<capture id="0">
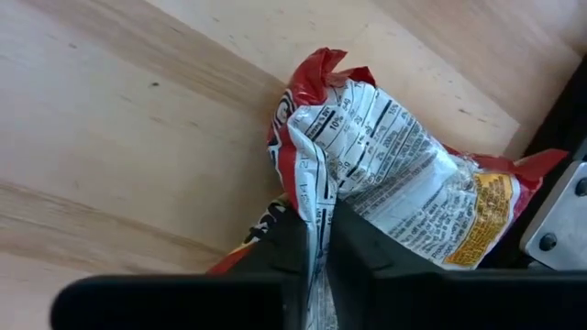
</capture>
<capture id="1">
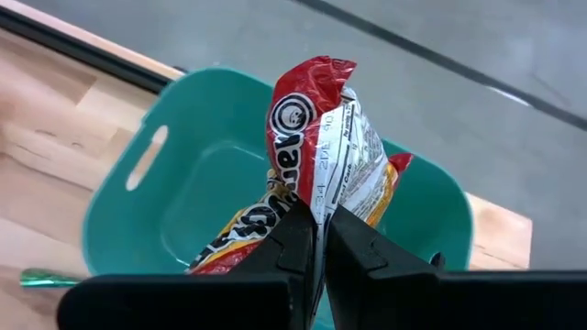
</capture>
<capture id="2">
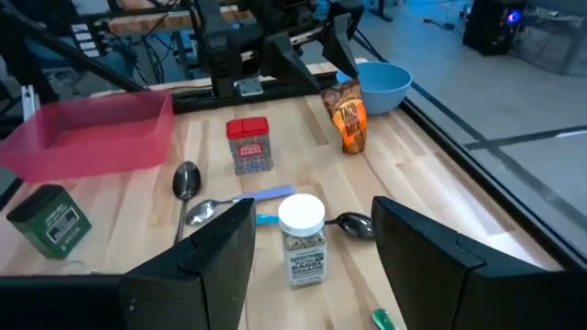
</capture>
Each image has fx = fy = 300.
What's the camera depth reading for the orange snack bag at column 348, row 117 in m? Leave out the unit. 0.497
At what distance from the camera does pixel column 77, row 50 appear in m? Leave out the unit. 0.571
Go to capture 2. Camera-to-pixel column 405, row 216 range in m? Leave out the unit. 0.091
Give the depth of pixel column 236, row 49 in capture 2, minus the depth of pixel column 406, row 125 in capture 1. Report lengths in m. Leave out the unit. -1.099
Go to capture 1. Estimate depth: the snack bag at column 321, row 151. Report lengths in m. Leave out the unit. 0.090
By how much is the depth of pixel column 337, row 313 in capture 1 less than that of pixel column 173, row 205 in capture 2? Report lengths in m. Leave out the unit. 0.367
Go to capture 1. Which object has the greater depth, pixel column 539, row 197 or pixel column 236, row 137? pixel column 539, row 197
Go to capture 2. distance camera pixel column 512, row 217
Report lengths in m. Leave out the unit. 0.397
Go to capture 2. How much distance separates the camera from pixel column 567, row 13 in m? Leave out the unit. 2.425
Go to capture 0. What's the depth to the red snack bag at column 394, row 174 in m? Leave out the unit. 0.101
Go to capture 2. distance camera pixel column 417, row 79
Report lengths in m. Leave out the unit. 2.740
